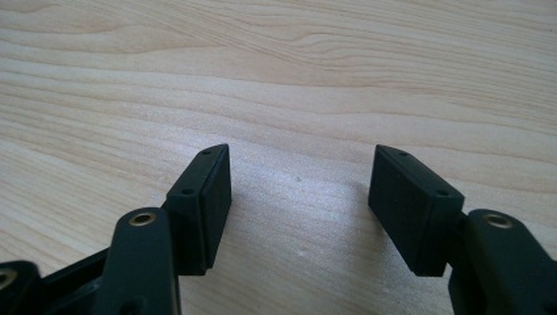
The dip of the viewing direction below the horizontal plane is 60°.
